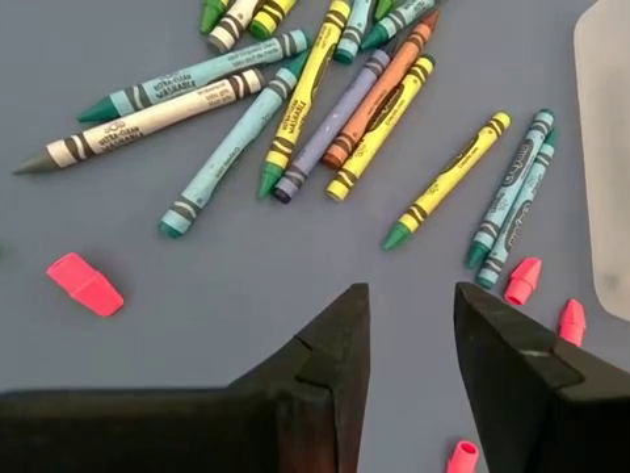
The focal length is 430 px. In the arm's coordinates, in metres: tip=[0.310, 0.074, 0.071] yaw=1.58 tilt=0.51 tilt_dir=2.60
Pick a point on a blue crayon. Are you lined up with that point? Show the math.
Blue crayon: pixel (484, 238)
Going straight down, the gripper lands at: (347, 289)
Offset right in the image ≈ 0.064 m
Offset up in the image ≈ 0.023 m
Image right, in the arm's axes = (cos(yaw), sin(yaw)) = (cos(1.58), sin(1.58)) = (-0.009, 1.000)
Image up, in the arm's axes = (-sin(yaw), cos(yaw)) = (-1.000, -0.009)
Move = offset right × image right + offset up × image up = 0.064 × (-0.009, 1.000) + 0.023 × (-1.000, -0.009) = (-0.024, 0.064) m
Goal = tip + move = (0.310, 0.074) + (-0.024, 0.064) = (0.286, 0.138) m
Distance to move = √((-0.024)² + 0.064²) = 0.068 m
Lined up (within 0.02 m)? 0.068 ≥ 0.02, so no
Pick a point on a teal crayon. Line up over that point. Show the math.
Teal crayon: pixel (179, 83)
Going straight down, the gripper lands at: (347, 289)
Offset right in the image ≈ -0.068 m
Offset up in the image ≈ 0.078 m
Image right, in the arm's axes = (cos(yaw), sin(yaw)) = (cos(1.58), sin(1.58)) = (-0.009, 1.000)
Image up, in the arm's axes = (-sin(yaw), cos(yaw)) = (-1.000, -0.009)
Move = offset right × image right + offset up × image up = -0.068 × (-0.009, 1.000) + 0.078 × (-1.000, -0.009) = (-0.077, -0.069) m
Goal = tip + move = (0.310, 0.074) + (-0.077, -0.069) = (0.233, 0.005) m
Distance to move = √((-0.077)² + (-0.069)²) = 0.103 m
Lined up already (within 0.02 m)? 0.103 ≥ 0.02, so no
